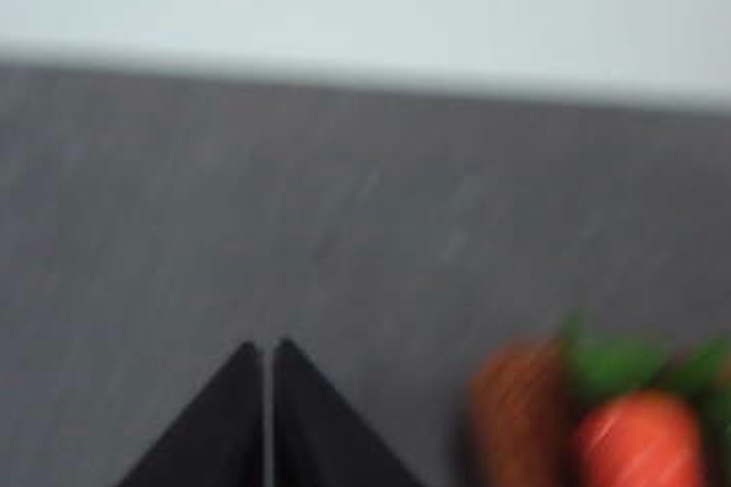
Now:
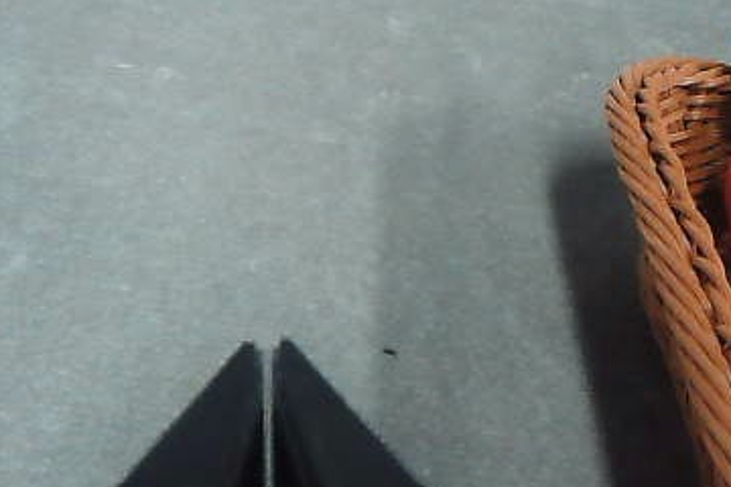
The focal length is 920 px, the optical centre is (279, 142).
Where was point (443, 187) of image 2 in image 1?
hidden
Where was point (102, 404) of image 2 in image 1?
out of view
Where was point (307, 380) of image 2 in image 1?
on the gripper
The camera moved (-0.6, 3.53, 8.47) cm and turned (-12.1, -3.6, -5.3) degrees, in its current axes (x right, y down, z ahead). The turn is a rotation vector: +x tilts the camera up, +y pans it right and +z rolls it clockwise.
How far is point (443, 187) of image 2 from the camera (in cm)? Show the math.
Same point in image 1: hidden, so can't triangulate
Depth by eye ≈ 33.9 cm
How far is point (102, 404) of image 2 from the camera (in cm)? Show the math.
Same point in image 1: out of view, so can't triangulate
Depth by eye ≈ 24.9 cm
